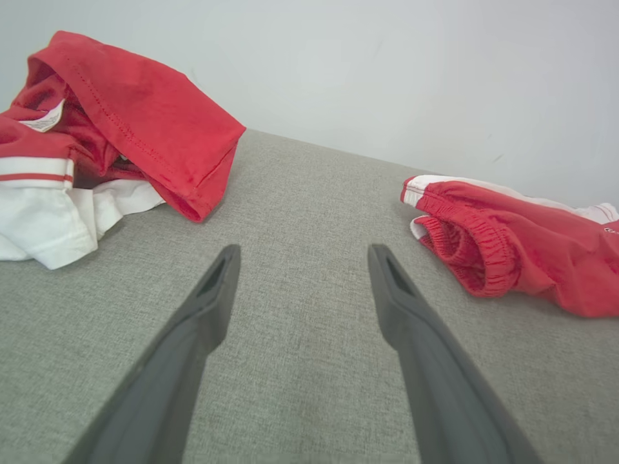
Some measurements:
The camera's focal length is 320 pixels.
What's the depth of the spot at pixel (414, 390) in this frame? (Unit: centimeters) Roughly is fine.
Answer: The spot at pixel (414, 390) sits about 7 cm away.
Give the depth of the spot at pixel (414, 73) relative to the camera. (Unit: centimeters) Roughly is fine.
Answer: It's about 54 cm away.
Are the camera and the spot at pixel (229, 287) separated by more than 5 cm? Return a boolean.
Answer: True
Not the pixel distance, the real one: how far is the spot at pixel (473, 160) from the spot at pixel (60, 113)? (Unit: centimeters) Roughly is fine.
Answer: Around 62 cm.
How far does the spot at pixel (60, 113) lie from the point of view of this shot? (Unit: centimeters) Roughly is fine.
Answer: 21 cm or so.
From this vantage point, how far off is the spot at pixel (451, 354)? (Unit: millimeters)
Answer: About 68 mm.
